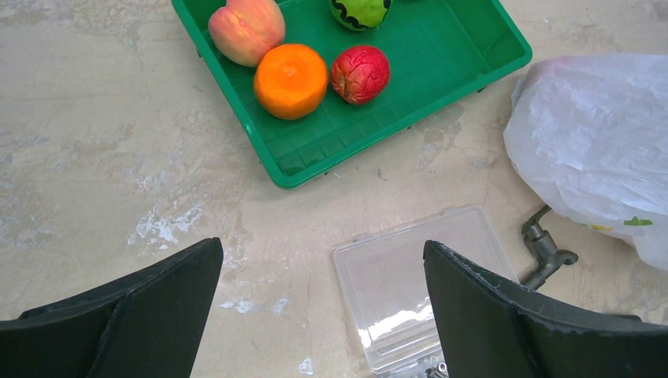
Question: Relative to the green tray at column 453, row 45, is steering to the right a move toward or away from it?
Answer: toward

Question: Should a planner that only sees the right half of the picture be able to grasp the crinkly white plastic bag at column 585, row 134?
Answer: yes

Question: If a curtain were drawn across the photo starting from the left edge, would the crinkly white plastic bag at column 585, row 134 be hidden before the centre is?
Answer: no

